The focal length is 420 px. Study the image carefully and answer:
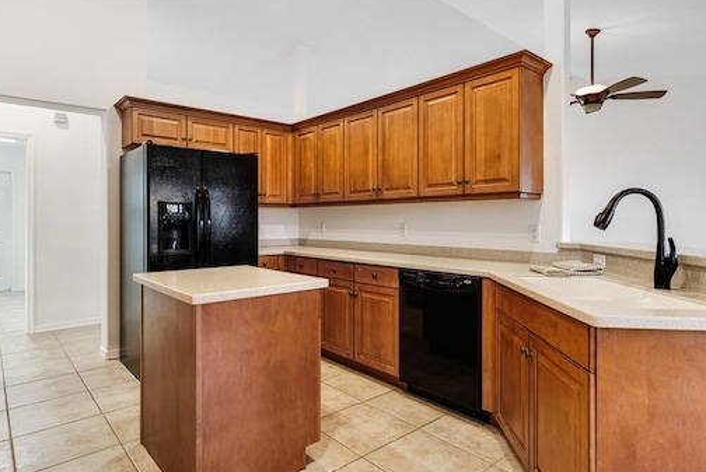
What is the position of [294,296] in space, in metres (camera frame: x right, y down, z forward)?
(-0.27, 0.28, 1.94)

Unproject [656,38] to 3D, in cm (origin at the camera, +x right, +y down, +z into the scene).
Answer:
(304, -199, 439)

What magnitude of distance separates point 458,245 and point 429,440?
5.18ft

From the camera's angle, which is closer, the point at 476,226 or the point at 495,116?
the point at 495,116

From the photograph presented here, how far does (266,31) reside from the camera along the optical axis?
4.22 m

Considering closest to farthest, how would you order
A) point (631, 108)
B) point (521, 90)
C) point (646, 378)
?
point (646, 378), point (521, 90), point (631, 108)

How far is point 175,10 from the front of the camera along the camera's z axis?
3.78 m

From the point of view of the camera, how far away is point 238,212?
3.51 metres

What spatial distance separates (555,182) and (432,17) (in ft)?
6.61

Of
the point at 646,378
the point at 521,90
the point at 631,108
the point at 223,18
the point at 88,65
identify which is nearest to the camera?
the point at 646,378

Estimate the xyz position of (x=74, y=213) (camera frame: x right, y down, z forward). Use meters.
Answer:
(-3.15, -0.25, 4.55)

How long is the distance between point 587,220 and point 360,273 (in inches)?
158

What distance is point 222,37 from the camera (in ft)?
14.0

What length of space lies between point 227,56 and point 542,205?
377 cm

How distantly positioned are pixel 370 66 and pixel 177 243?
3274mm

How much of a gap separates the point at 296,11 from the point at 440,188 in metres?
2.19

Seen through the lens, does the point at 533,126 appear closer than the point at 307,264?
Yes

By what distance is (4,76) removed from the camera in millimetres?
2931

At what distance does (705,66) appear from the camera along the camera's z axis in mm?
4935

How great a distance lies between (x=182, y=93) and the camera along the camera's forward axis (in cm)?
449

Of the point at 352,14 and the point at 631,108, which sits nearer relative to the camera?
the point at 352,14

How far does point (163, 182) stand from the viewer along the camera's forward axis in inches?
120

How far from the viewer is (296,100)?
4761mm
